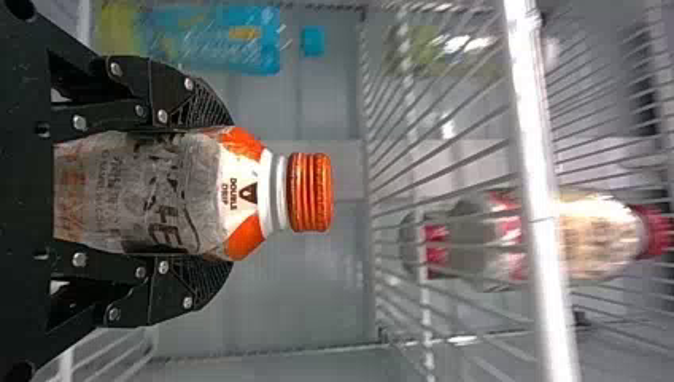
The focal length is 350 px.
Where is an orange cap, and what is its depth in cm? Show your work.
Position in the image: (310, 167)
Opposite edges: (286, 192), (331, 192)
Size in the image = 331 − 286 = 45 px
Real size ≈ 2.0 cm
Depth = focal length × real size ÷ size in the image = 350 × 2.0 ÷ 45 = 15.6 cm
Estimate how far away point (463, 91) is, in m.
0.532
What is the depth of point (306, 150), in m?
0.477
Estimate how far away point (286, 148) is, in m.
0.474
